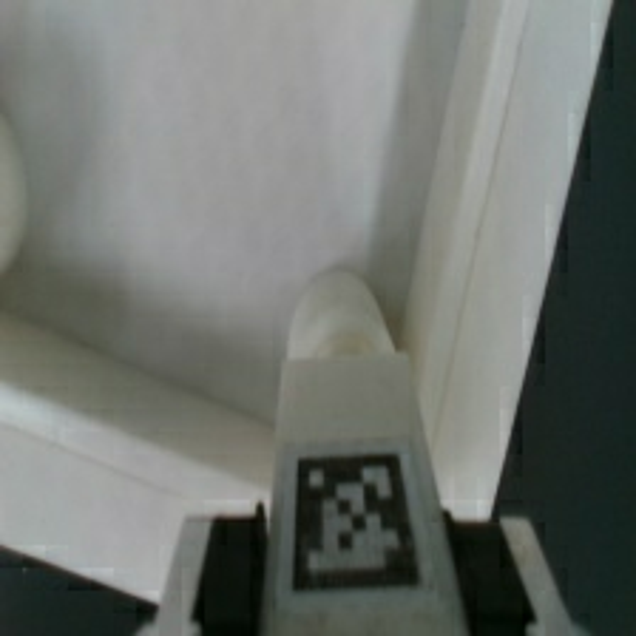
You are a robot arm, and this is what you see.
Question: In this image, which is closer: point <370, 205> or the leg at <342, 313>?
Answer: The leg at <342, 313>.

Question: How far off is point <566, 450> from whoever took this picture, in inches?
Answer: 6.3 in.

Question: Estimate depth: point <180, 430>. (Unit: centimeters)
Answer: 13.1 cm.

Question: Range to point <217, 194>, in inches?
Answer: 5.4 in.

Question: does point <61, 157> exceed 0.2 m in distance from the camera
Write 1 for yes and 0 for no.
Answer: 0

